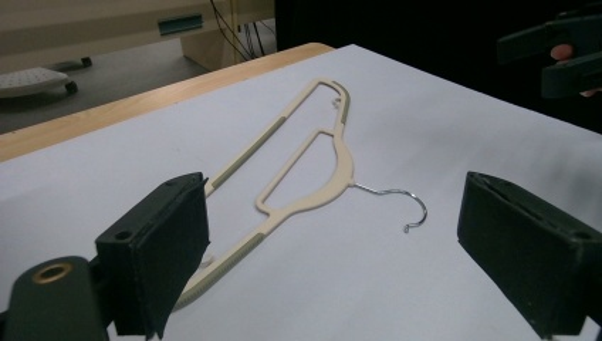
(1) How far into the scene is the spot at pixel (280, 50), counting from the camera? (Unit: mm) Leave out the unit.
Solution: 1508
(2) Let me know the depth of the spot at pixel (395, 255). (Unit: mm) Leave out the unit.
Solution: 260
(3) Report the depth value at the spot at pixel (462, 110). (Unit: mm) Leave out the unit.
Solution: 457
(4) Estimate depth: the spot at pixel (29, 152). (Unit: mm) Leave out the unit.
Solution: 358
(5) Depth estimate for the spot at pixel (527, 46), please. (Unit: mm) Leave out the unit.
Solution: 290
